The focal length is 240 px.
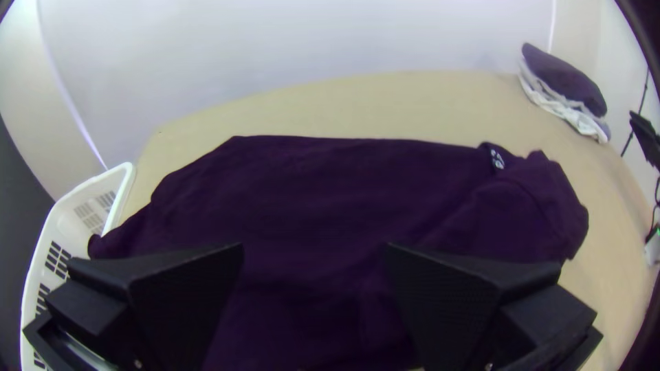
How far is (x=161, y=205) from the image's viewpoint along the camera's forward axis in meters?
0.235

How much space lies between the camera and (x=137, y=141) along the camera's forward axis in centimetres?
57.9

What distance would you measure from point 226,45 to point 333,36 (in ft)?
0.867

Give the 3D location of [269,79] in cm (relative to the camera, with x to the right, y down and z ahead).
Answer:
(-11.2, -28.4, 55.6)

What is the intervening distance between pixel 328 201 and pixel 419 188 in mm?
82

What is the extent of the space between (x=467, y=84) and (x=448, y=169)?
0.375m

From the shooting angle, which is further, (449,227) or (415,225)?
(415,225)

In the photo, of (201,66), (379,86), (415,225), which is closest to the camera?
(415,225)

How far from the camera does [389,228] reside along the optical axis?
17.2cm

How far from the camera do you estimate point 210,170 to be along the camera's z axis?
22.6cm

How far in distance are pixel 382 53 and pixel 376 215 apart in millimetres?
553

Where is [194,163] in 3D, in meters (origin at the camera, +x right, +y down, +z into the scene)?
(-0.136, -0.031, 0.246)

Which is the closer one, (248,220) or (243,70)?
(248,220)

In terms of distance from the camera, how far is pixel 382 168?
20.8 centimetres

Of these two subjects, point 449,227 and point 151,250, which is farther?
point 151,250

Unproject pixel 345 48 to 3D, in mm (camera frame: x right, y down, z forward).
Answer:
(82, -364, 528)

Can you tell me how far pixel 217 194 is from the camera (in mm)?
208

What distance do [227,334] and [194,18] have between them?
612 mm

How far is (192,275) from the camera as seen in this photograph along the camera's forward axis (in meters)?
0.063

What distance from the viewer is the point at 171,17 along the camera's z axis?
0.376m

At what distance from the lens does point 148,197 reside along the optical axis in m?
0.296

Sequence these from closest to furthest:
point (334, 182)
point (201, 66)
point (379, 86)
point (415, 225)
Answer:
1. point (415, 225)
2. point (334, 182)
3. point (379, 86)
4. point (201, 66)

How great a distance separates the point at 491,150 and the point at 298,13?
0.501 metres
